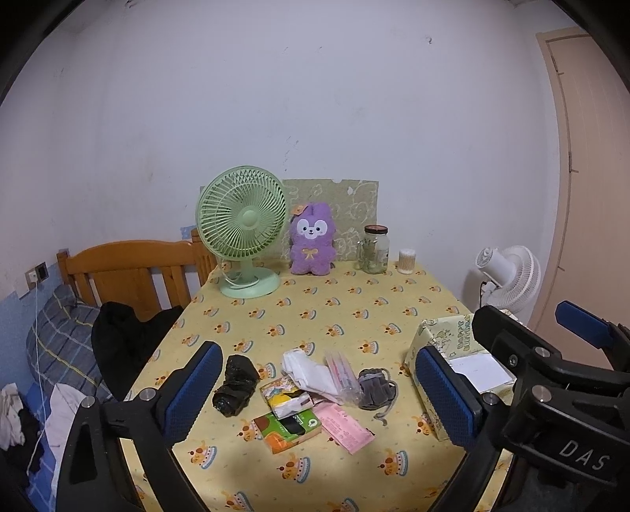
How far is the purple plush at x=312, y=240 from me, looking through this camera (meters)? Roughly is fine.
~0.71 meters
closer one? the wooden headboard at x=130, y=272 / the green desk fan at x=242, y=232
the green desk fan
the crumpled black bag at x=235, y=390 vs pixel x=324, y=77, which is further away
pixel x=324, y=77
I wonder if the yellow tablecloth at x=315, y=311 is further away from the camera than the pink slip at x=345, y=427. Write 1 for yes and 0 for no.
1
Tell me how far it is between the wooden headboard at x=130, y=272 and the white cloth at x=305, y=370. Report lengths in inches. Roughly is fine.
~36 inches
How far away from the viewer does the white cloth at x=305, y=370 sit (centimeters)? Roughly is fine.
~29 centimeters
